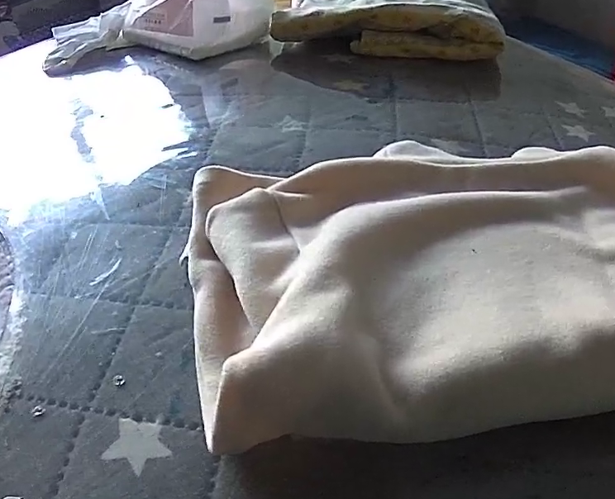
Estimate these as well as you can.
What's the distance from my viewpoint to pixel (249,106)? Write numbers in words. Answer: forty centimetres
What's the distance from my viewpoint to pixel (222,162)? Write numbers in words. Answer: thirty-four centimetres
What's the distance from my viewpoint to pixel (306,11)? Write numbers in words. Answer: forty-eight centimetres
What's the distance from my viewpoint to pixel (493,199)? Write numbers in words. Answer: twenty-six centimetres
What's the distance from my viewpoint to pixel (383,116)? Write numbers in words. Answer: thirty-nine centimetres
